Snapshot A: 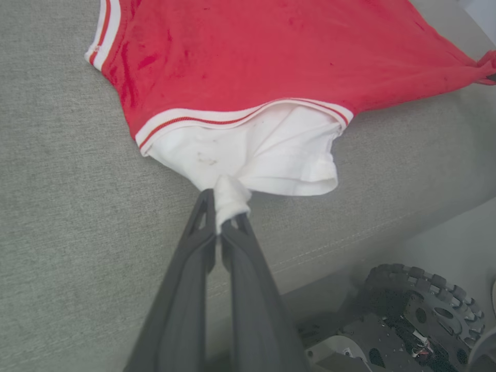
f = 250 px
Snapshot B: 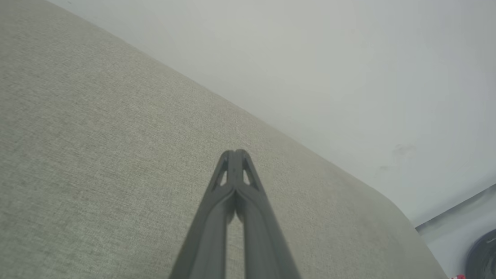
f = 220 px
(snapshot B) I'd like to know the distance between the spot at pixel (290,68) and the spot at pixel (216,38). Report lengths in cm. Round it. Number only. 22
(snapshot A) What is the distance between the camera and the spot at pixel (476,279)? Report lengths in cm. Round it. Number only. 72
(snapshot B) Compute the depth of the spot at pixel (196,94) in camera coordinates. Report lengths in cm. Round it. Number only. 38
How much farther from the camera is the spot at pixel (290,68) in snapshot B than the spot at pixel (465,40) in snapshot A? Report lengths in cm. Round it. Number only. 21
